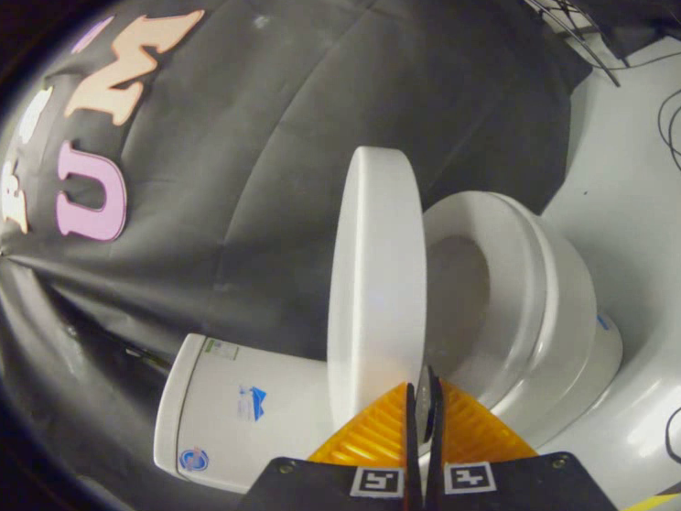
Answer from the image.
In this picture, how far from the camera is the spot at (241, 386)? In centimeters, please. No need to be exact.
45cm
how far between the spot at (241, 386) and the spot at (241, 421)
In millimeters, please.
79mm
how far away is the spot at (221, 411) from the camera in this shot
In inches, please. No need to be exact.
15in
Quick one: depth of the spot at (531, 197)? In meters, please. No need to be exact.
0.63m
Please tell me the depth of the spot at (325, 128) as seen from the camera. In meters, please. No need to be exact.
0.58m
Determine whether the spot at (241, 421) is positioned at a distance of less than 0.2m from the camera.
No
